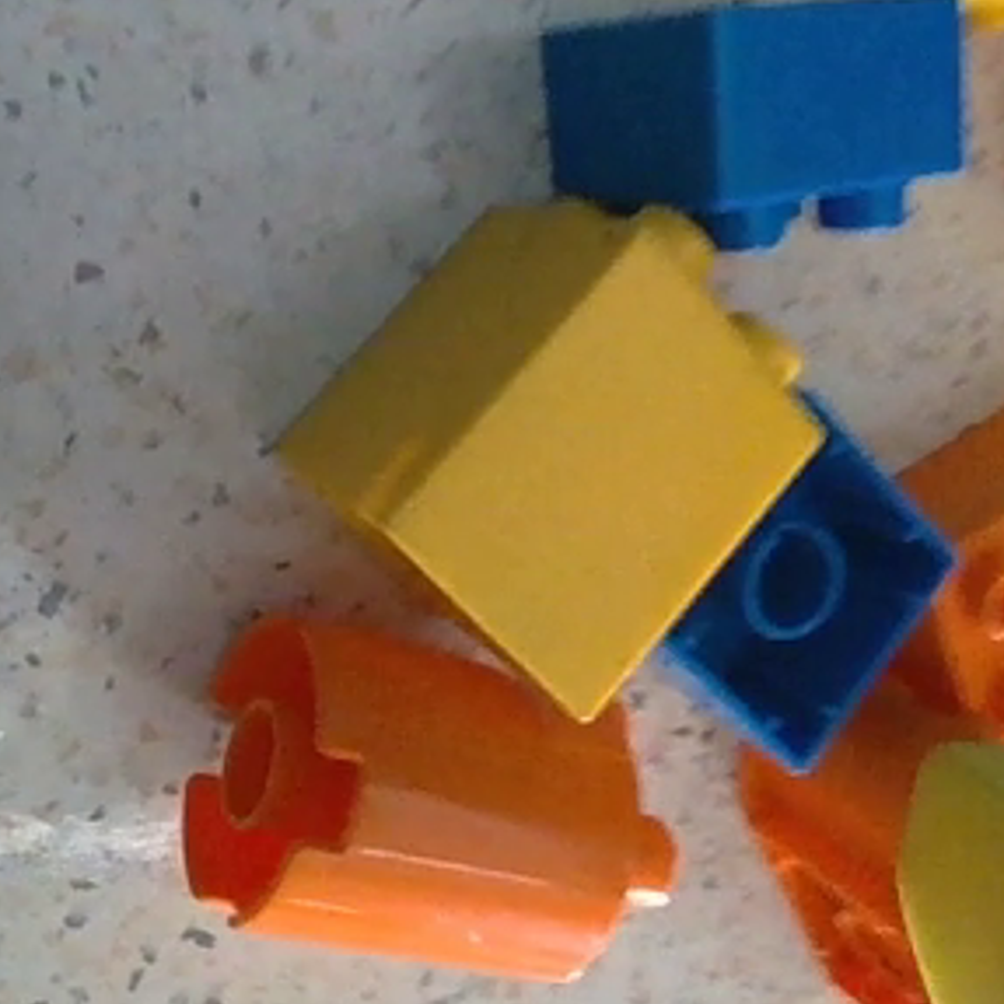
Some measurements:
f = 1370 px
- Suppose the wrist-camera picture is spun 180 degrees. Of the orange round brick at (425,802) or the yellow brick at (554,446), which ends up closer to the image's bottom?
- the yellow brick
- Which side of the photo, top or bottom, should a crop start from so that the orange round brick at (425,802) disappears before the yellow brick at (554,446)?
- bottom
